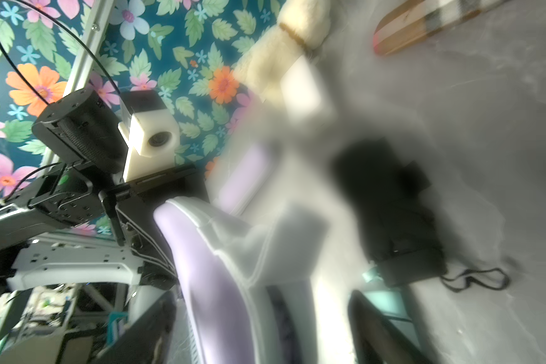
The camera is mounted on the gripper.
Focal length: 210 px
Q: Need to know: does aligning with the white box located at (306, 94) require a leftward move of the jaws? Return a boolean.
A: False
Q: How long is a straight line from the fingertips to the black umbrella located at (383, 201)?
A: Approx. 19.4 centimeters.
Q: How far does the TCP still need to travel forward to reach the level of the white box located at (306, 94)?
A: Approx. 33.0 centimeters.
